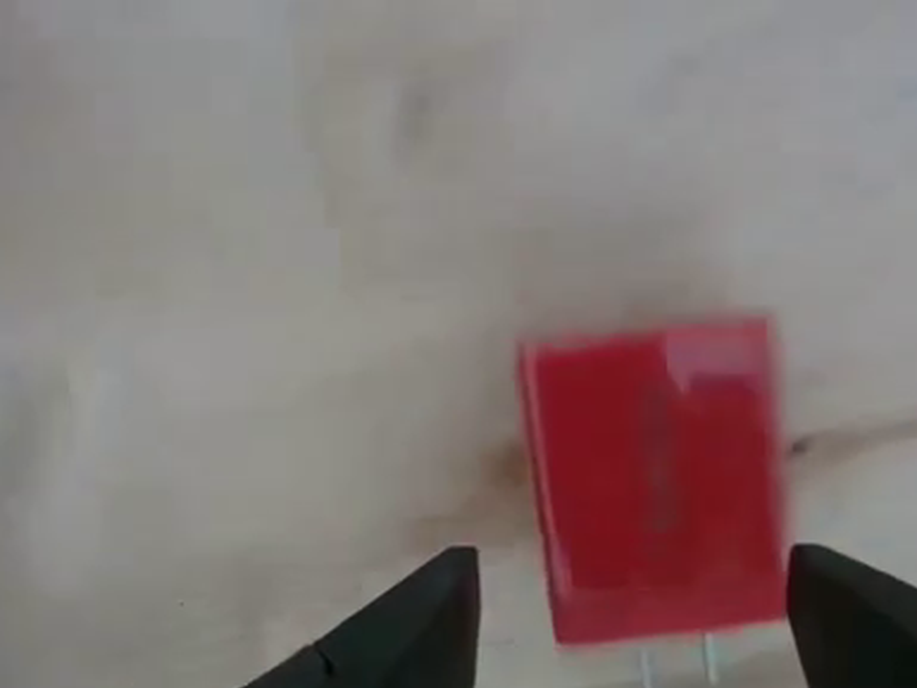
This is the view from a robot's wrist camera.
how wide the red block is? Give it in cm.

4.4

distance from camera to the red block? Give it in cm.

13.6

